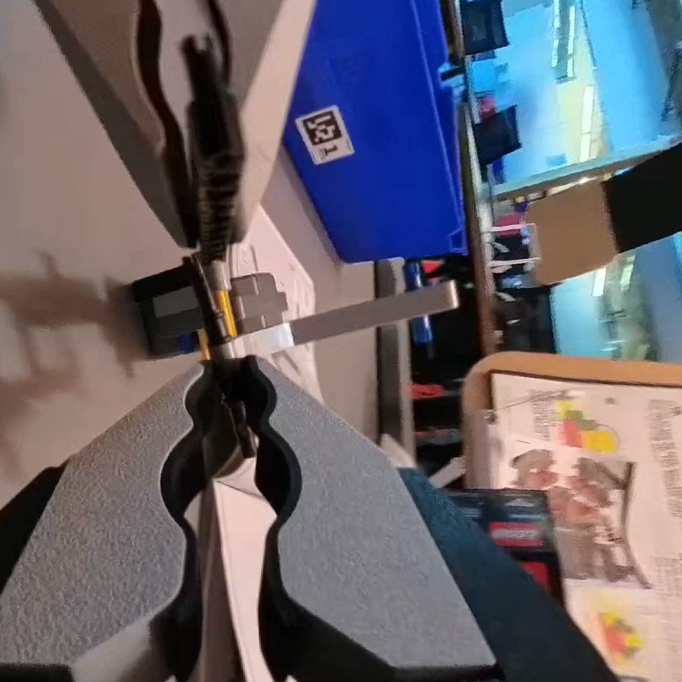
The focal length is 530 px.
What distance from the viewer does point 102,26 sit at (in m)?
0.111

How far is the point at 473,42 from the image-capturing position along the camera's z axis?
3855 millimetres

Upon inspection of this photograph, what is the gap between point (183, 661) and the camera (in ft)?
0.226

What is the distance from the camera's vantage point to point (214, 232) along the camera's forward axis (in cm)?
12.0

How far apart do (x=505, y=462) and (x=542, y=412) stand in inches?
2.64

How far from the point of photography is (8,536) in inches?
2.68

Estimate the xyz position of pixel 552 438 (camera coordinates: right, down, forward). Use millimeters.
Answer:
(171, 89, 492)

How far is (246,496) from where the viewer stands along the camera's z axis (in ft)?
0.838

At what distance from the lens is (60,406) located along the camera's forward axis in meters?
0.158

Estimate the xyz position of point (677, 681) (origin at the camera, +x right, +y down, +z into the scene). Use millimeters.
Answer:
(238, 252, 416)

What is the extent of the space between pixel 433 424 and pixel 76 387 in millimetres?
802

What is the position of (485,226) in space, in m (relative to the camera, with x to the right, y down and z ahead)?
(0.494, -0.391, 2.218)

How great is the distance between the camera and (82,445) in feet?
0.536

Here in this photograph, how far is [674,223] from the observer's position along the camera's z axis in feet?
6.254
